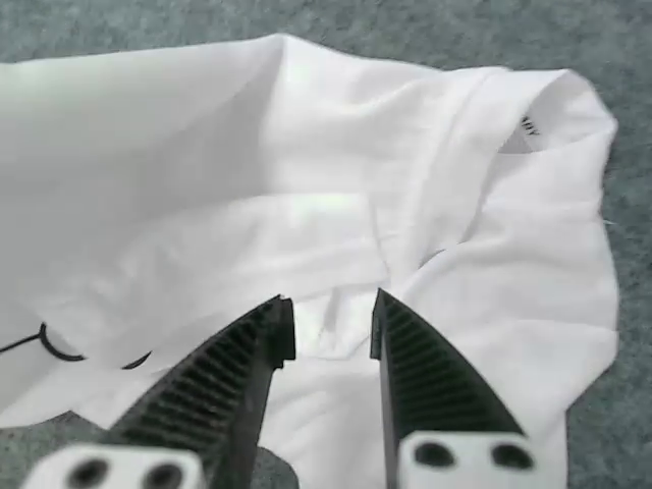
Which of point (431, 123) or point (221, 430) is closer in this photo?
point (221, 430)

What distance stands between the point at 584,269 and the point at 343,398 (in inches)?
4.18

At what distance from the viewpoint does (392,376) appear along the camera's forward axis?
3.77 inches

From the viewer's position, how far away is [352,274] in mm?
187

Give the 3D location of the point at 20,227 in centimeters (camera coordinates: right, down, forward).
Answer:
(-13.2, -0.5, 20.5)

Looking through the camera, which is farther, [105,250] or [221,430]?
[105,250]

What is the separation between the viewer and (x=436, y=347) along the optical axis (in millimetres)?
105

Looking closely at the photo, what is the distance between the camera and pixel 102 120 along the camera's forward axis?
0.650 feet

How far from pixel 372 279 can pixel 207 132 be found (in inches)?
3.62

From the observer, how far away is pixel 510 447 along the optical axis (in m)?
0.076

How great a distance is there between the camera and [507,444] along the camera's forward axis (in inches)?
3.01

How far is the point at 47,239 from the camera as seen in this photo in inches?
8.01

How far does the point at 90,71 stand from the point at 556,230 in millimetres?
200

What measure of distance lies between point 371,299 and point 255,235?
0.054 metres

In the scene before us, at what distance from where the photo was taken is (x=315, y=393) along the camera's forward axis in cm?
19.1

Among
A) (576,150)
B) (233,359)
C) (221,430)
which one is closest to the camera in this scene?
(221,430)

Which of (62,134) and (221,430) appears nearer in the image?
(221,430)

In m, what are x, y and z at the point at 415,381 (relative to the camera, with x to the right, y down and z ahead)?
(0.019, 0.029, 0.094)

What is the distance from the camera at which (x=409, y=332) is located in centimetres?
11.2

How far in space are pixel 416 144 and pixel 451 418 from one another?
0.122m

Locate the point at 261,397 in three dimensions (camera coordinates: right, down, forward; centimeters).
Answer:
(-1.4, 3.8, 11.0)

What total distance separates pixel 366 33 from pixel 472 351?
0.133 m

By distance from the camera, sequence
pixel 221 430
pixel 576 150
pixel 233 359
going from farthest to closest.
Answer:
pixel 576 150 → pixel 233 359 → pixel 221 430
